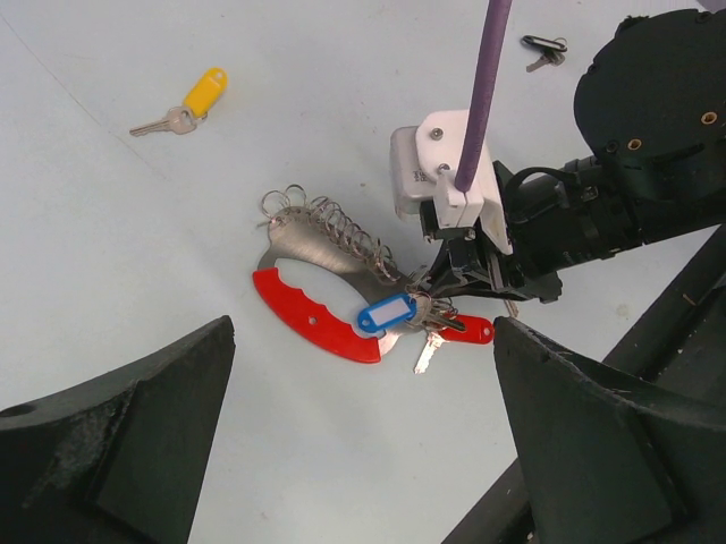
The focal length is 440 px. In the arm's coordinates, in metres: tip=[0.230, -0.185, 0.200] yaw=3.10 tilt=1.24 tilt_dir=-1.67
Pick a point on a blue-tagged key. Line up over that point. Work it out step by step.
Blue-tagged key: pixel (397, 308)
Where the gripper would land: (322, 388)
Error right in the picture ≈ 0.056 m
Error up in the picture ≈ 0.060 m
Picture right, in the arm's axes = (cos(yaw), sin(yaw)) = (cos(3.10), sin(3.10)) = (-0.999, 0.042)
Picture up, in the arm's axes = (-sin(yaw), cos(yaw)) = (-0.042, -0.999)
Move = error right · picture right + error up · picture up = 0.056 · (-0.999, 0.042) + 0.060 · (-0.042, -0.999) = (-0.058, -0.058) m
Target = tip + move = (0.230, -0.185) + (-0.058, -0.058) = (0.172, -0.243) m
Length of the move = √((-0.058)² + (-0.058)²) = 0.082 m
Lined up before moving (within 0.02 m)? 0.082 ≥ 0.02, so no
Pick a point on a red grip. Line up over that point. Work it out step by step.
Red grip: pixel (309, 317)
Where the gripper would land: (322, 388)
Error right in the picture ≈ -0.012 m
Error up in the picture ≈ 0.053 m
Picture right, in the arm's axes = (cos(yaw), sin(yaw)) = (cos(3.10), sin(3.10)) = (-0.999, 0.042)
Picture up, in the arm's axes = (-sin(yaw), cos(yaw)) = (-0.042, -0.999)
Move = error right · picture right + error up · picture up = -0.012 · (-0.999, 0.042) + 0.053 · (-0.042, -0.999) = (0.010, -0.053) m
Target = tip + move = (0.230, -0.185) + (0.010, -0.053) = (0.240, -0.238) m
Length of the move = √(0.010² + (-0.053)²) = 0.054 m
Lined up before moving (within 0.02 m)? 0.054 ≥ 0.02, so no
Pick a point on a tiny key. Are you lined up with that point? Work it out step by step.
Tiny key: pixel (179, 121)
Where the gripper would land: (322, 388)
Error right in the picture ≈ -0.127 m
Error up in the picture ≈ 0.217 m
Picture right, in the arm's axes = (cos(yaw), sin(yaw)) = (cos(3.10), sin(3.10)) = (-0.999, 0.042)
Picture up, in the arm's axes = (-sin(yaw), cos(yaw)) = (-0.042, -0.999)
Move = error right · picture right + error up · picture up = -0.127 · (-0.999, 0.042) + 0.217 · (-0.042, -0.999) = (0.118, -0.222) m
Target = tip + move = (0.230, -0.185) + (0.118, -0.222) = (0.348, -0.407) m
Length of the move = √(0.118² + (-0.222)²) = 0.251 m
Lined up (within 0.02 m)? 0.251 ≥ 0.02, so no
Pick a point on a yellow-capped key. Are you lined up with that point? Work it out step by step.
Yellow-capped key: pixel (210, 87)
Where the gripper would land: (322, 388)
Error right in the picture ≈ -0.103 m
Error up in the picture ≈ 0.244 m
Picture right, in the arm's axes = (cos(yaw), sin(yaw)) = (cos(3.10), sin(3.10)) = (-0.999, 0.042)
Picture up, in the arm's axes = (-sin(yaw), cos(yaw)) = (-0.042, -0.999)
Move = error right · picture right + error up · picture up = -0.103 · (-0.999, 0.042) + 0.244 · (-0.042, -0.999) = (0.093, -0.248) m
Target = tip + move = (0.230, -0.185) + (0.093, -0.248) = (0.323, -0.433) m
Length of the move = √(0.093² + (-0.248)²) = 0.265 m
Lined up (within 0.02 m)? 0.265 ≥ 0.02, so no
